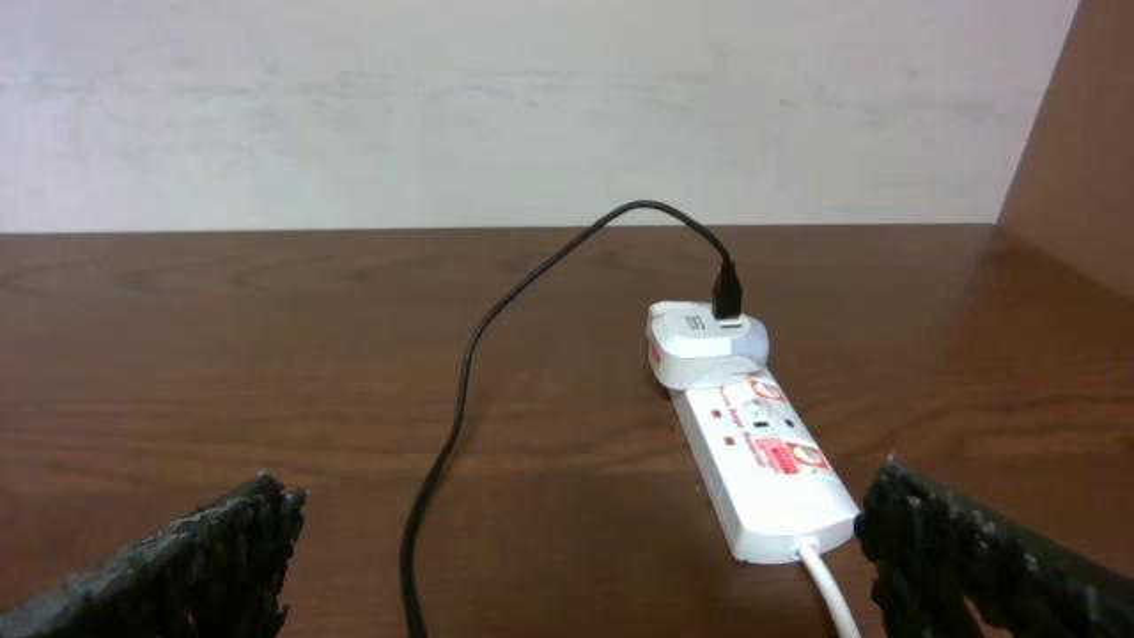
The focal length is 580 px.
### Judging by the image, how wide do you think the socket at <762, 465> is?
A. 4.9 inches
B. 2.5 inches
B. 2.5 inches

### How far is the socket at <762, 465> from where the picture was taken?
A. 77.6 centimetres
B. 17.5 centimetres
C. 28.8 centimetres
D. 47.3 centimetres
C. 28.8 centimetres

